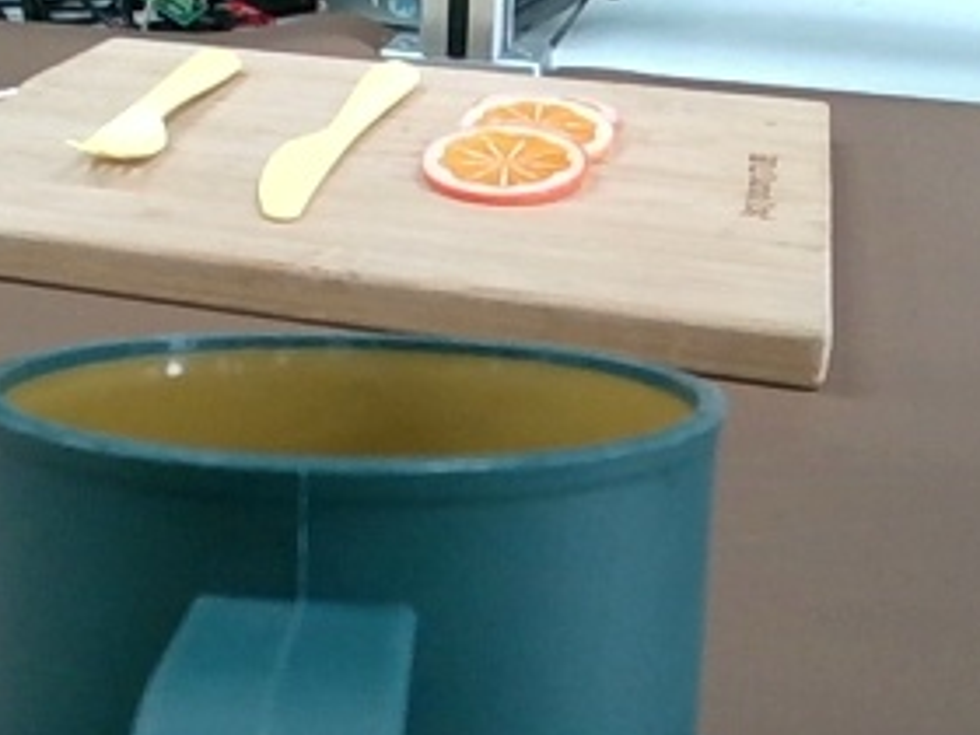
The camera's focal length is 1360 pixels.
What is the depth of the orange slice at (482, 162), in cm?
46.2
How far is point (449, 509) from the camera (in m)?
0.112
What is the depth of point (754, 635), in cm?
26.9
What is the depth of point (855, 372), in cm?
37.6
